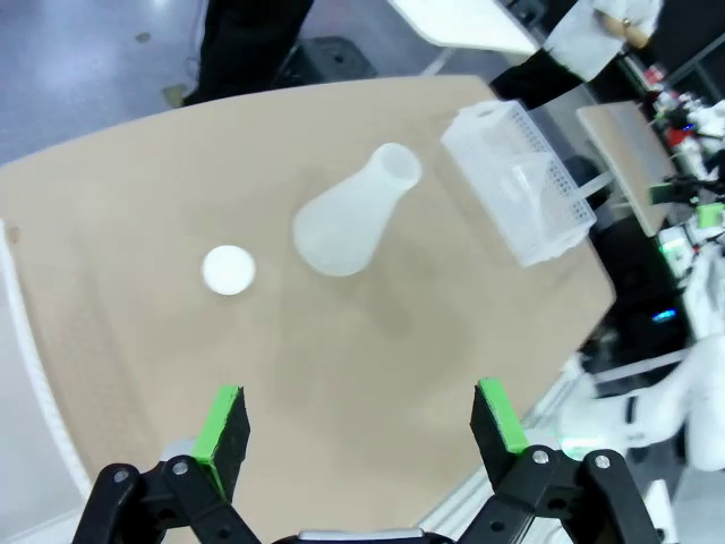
The depth of the spot at (518,479) is 0.09m.
The difference in camera distance, the spot at (632,321) minus the spot at (655,240), is 0.73m.
The distance from the camera to the spot at (631,120) is 1.76m.
